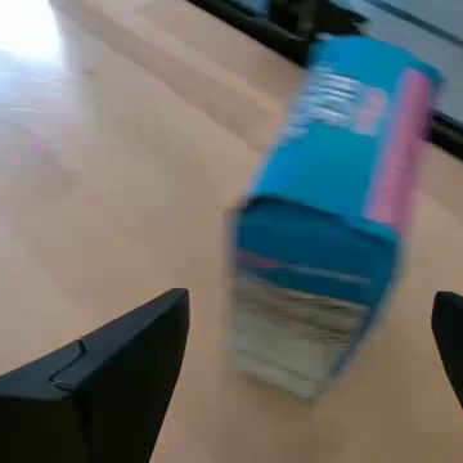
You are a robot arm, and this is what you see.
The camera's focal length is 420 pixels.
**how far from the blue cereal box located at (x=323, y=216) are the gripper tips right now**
33 millimetres.

